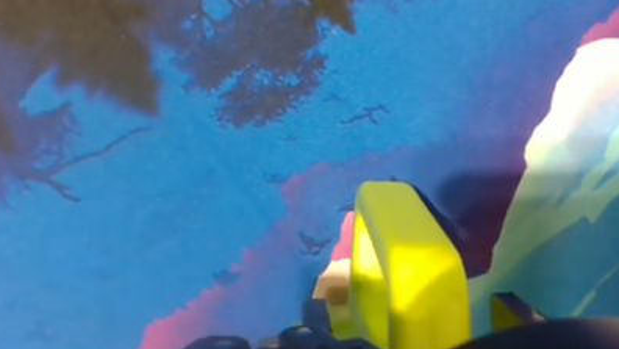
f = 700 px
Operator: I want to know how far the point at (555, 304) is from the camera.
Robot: 33.1 cm
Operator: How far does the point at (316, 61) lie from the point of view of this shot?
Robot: 32.1 cm
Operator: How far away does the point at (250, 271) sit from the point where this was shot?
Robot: 32.5 cm
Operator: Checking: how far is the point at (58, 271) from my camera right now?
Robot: 32.0 cm
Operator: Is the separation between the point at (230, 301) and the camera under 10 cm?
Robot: no
